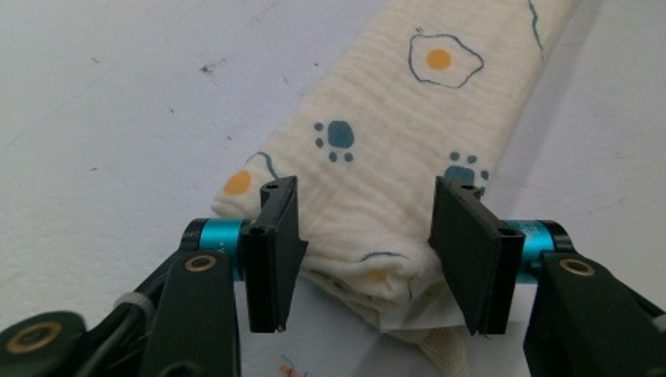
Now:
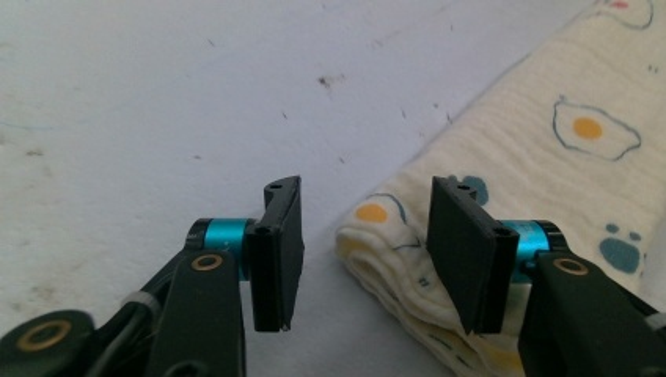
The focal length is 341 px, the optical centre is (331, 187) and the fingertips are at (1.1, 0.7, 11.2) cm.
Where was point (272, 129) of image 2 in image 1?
[161, 126]
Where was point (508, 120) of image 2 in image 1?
[368, 61]
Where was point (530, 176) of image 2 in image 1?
[389, 114]
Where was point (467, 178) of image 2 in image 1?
[332, 123]
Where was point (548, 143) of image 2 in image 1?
[405, 79]
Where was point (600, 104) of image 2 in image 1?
[454, 30]
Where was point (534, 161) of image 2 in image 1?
[393, 98]
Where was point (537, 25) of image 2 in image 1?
out of view
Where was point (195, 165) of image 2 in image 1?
[93, 177]
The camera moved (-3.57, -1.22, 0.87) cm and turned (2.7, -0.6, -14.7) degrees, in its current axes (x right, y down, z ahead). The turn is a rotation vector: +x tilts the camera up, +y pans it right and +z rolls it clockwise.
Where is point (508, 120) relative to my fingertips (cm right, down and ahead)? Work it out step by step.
Match in image 1: (368, 61)
Lens distortion: small
Corrected for the turn = (368, 61) rotated by (-2.7, 0.6, 14.7) degrees = (399, 92)
Shift in x = 399 - 508 = -109 px
Pixels from centre = 399 - 331 = 68 px
Depth = (focal length · move right - pixels from centre · move ahead) / shift = (341 · (-3.57) - 68 · 0.87) / (-109) = (-1217.37 - 59.16) / (-109) = -1276.53 / (-109) = 11.7 cm
Right of the camera = (x - centre x) · depth / focal length = (508 - 331) · 11.7 / 341 = 6.1 cm
Down from the camera = (y - centre y) · depth / focal length = (120 - 187) · 11.7 / 341 = -2.3 cm
From the fingertips = (right, down, depth) - fingertips = (6.1, -2.3, 11.7) - (1.1, 0.7, 11.2) = (5.0, -3.0, 0.5) cm
Between the fingers? no
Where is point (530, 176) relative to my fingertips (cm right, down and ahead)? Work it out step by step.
Match in image 1: (389, 114)
Lens distortion: small
Corrected for the turn = (389, 114) rotated by (-2.7, 0.6, 14.7) degrees = (407, 148)
Shift in x = 407 - 530 = -123 px
Pixels from centre = 407 - 331 = 76 px
Depth = (focal length · move right - pixels from centre · move ahead) / shift = (341 · (-3.57) - 76 · 0.87) / (-123) = (-1217.37 - 66.12) / (-123) = -1283.49 / (-123) = 10.4 cm
Right of the camera = (x - centre x) · depth / focal length = (530 - 331) · 10.4 / 341 = 6.1 cm
Down from the camera = (y - centre y) · depth / focal length = (176 - 187) · 10.4 / 341 = -0.3 cm
From the fingertips = (right, down, depth) - fingertips = (6.1, -0.3, 10.4) - (1.1, 0.7, 11.2) = (5.0, -1.0, -0.8) cm
Between the fingers? no
